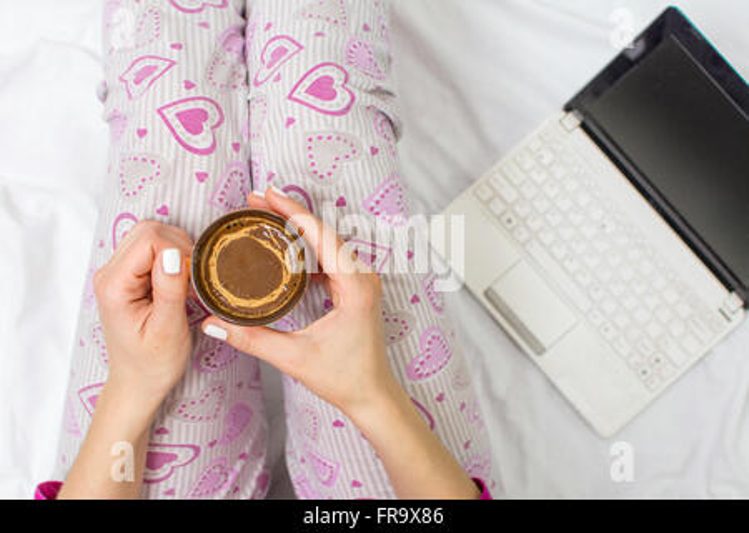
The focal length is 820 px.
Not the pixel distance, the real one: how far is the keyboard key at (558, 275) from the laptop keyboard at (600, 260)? 3.9 cm.
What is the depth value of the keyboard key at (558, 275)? 74.2 cm.
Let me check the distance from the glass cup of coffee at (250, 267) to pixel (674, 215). 38.7 cm.
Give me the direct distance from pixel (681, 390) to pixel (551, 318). 13.6 cm.
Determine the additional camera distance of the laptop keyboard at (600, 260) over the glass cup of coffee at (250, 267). 18.8 cm.
